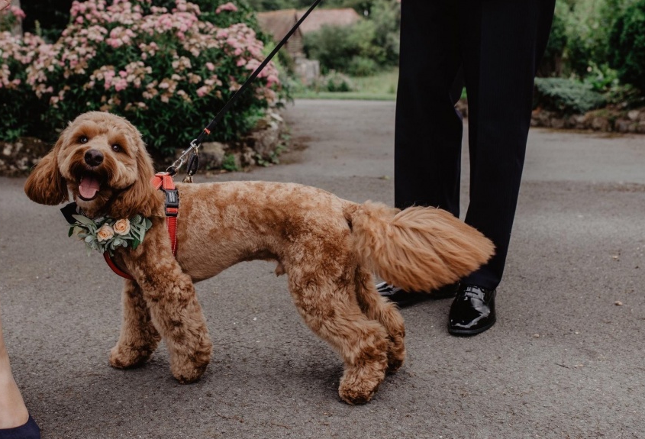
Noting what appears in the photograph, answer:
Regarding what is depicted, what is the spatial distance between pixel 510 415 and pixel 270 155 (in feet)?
18.4

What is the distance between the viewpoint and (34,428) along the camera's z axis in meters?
2.05

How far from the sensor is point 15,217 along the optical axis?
16.9 ft

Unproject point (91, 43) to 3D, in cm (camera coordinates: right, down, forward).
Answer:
(-245, -188, 663)

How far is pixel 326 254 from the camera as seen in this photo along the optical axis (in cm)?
231

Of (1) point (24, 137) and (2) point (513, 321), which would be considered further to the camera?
(1) point (24, 137)

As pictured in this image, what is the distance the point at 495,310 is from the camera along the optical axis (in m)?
3.18

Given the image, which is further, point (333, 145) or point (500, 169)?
point (333, 145)

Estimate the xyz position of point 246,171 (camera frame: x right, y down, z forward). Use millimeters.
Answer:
(-830, -530, 6835)

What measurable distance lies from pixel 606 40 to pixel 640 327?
1011 cm

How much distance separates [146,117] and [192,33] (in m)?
1.18

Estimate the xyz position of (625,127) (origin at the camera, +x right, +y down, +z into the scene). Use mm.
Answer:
(5068, -1544, 10189)

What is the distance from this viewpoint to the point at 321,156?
26.7ft

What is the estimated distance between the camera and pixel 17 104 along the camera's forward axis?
22.0ft

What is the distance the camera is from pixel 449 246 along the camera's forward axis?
219cm

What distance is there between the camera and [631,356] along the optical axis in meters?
2.64

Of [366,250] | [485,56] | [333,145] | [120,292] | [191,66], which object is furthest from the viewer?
[333,145]

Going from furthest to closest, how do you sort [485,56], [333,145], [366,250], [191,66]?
1. [333,145]
2. [191,66]
3. [485,56]
4. [366,250]

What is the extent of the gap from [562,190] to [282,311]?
12.9 ft

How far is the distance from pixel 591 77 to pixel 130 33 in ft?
32.3

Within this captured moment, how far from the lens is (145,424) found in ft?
7.20

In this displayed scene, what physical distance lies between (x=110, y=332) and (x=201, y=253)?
831 mm

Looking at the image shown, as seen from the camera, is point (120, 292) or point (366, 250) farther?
point (120, 292)
